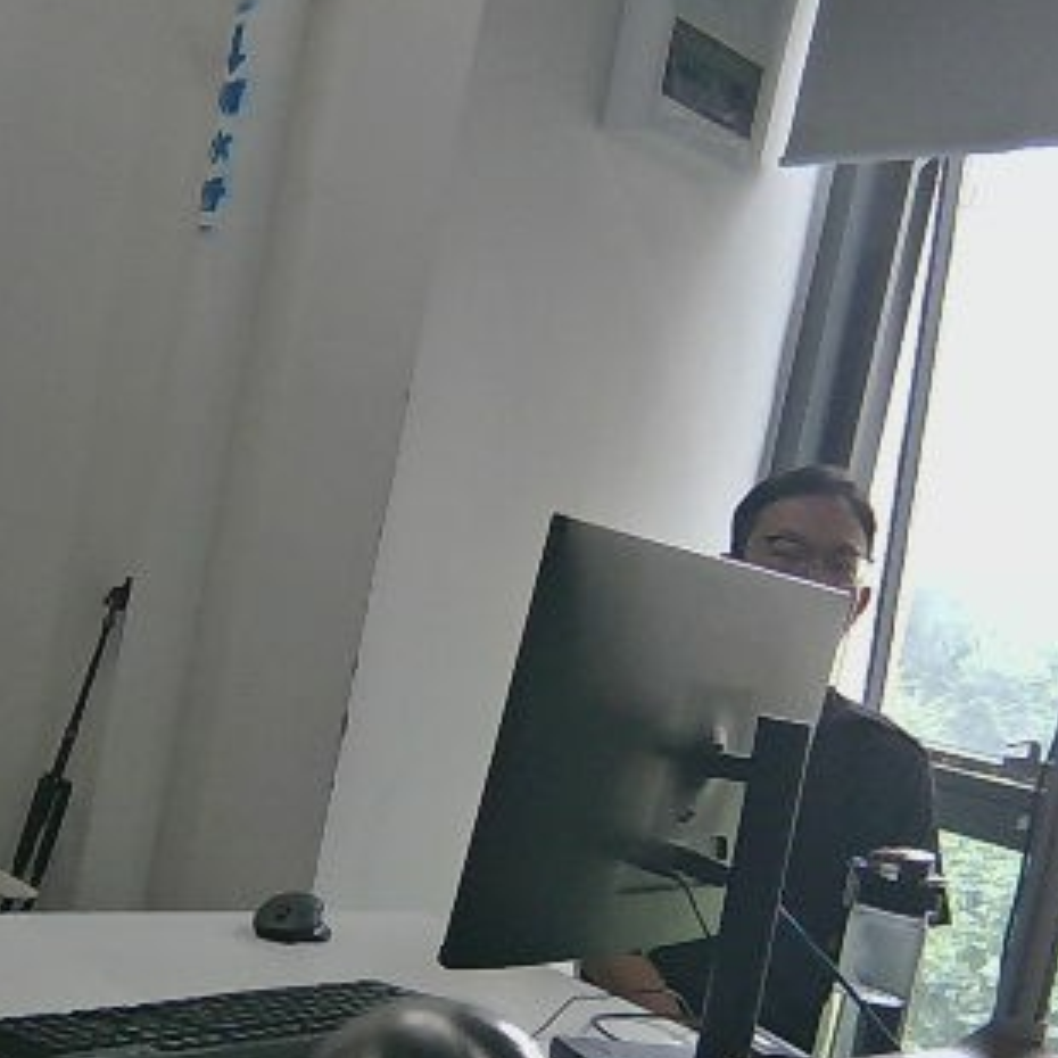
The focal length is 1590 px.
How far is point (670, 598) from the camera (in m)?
1.174
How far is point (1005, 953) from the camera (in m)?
1.301
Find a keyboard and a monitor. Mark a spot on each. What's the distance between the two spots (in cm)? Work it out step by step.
Keyboard: at (114, 1052), depth ≈ 110.7 cm
Monitor: at (643, 790), depth ≈ 120.4 cm
Gap across the image ≈ 42.8 cm
Depth gap = 120.4 - 110.7 = 9.7 cm
Straight-line distance = √(gap across the image² + depth gap²) = √(42.8² + 9.7²) = 43.9 cm
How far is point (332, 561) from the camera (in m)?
2.502
